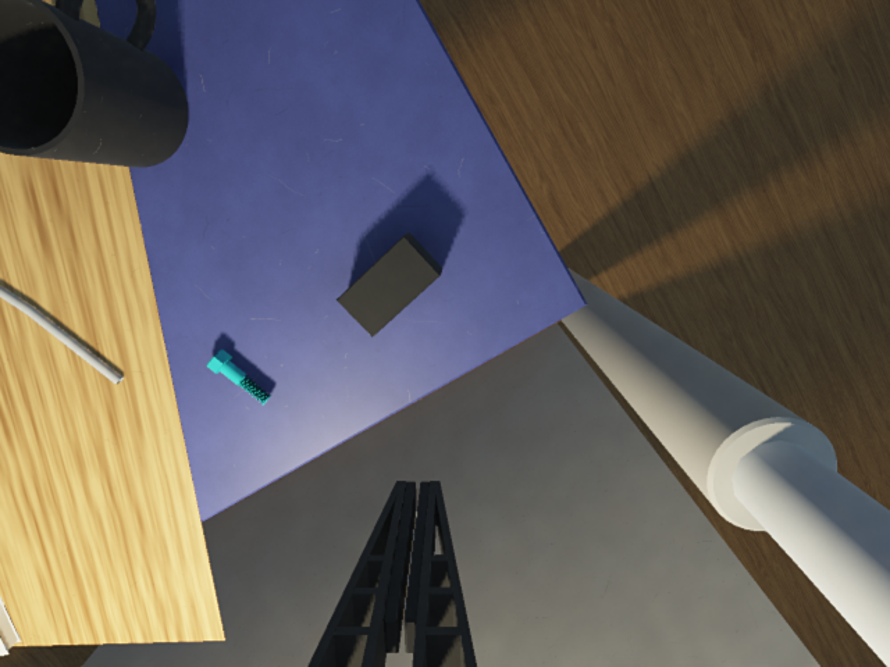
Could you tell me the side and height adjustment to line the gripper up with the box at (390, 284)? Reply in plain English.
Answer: The offset is 3cm left and 2cm up.
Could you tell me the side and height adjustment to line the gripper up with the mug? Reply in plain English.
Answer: The offset is 17cm left and 12cm up.
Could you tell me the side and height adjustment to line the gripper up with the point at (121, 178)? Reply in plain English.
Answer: The offset is 22cm left and 8cm up.
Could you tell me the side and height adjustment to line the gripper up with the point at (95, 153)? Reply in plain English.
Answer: The offset is 19cm left and 9cm up.
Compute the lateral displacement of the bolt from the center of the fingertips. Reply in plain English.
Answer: 15cm left, roughly.
